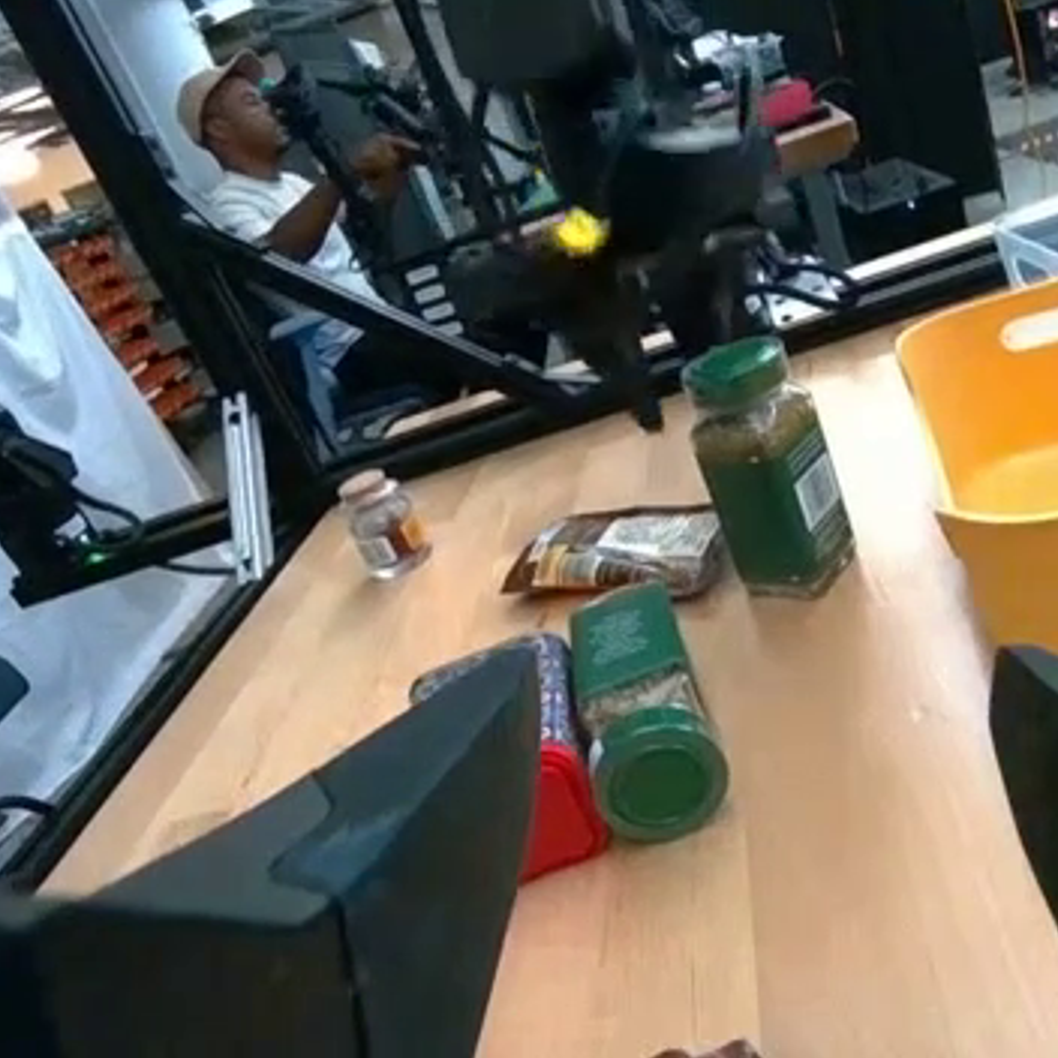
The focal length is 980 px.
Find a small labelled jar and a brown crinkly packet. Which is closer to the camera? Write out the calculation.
Small labelled jar: pixel (374, 503), depth ≈ 61.6 cm
Brown crinkly packet: pixel (602, 551), depth ≈ 50.8 cm
Comparison: 50.8 < 61.6
Answer: brown crinkly packet
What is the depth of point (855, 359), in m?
0.684
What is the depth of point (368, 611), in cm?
60.2
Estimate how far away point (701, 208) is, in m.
0.426
